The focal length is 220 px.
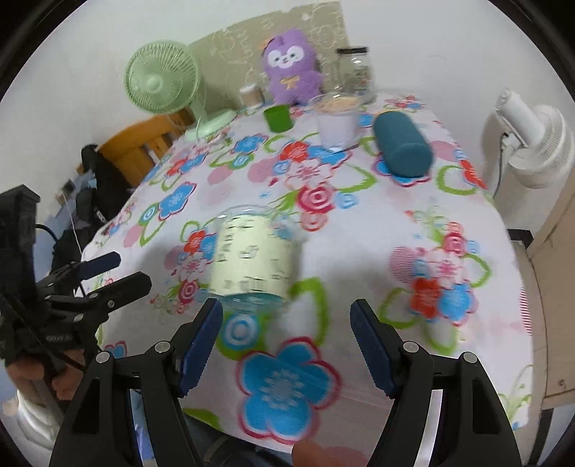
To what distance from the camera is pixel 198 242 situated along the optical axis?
10.68 inches

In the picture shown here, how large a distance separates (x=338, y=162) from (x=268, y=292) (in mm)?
219

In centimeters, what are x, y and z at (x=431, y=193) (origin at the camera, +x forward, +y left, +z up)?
(21.7, -17.2, 6.1)

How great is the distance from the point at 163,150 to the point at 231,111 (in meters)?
0.379

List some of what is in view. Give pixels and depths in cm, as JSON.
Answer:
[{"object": "cup", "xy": [253, 259], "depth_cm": 15.6}]

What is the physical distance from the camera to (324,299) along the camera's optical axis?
184mm

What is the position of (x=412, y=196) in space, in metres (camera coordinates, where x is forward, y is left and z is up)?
(0.222, -0.145, 0.057)

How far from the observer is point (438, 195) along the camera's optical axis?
21.2 cm

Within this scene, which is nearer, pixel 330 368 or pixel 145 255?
pixel 330 368

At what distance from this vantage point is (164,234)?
1.004 ft

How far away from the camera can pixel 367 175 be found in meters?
0.259

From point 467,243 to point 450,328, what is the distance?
93 millimetres

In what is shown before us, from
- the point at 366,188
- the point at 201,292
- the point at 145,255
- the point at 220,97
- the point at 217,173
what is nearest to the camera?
the point at 201,292

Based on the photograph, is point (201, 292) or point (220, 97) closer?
point (201, 292)

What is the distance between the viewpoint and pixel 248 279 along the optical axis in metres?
0.149

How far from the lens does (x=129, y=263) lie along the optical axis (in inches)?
11.59

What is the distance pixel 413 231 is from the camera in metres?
0.196

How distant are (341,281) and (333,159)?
0.615 ft
